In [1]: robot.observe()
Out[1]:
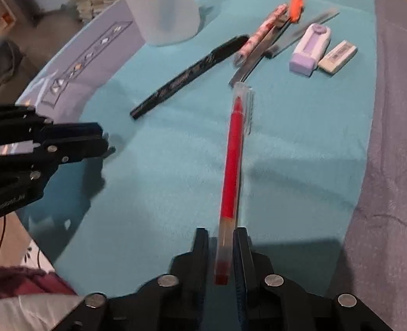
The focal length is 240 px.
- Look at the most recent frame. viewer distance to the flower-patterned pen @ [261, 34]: 209 mm
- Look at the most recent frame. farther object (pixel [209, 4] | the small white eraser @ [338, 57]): pixel [209, 4]
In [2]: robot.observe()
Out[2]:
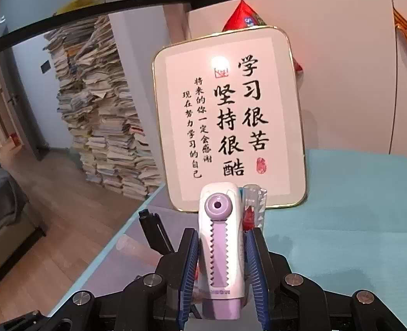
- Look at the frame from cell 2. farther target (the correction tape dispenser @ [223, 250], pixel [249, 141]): pixel [249, 141]
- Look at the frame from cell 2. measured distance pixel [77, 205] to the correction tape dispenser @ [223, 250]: 1626 mm
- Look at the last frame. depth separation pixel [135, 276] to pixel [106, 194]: 1217 mm
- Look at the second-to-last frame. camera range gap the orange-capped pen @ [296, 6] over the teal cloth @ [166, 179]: 58 mm
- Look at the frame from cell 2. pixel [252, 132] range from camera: 296 mm
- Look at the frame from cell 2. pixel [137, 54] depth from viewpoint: 648 mm
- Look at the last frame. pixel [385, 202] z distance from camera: 248 mm
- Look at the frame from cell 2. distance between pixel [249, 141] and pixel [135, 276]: 220 mm
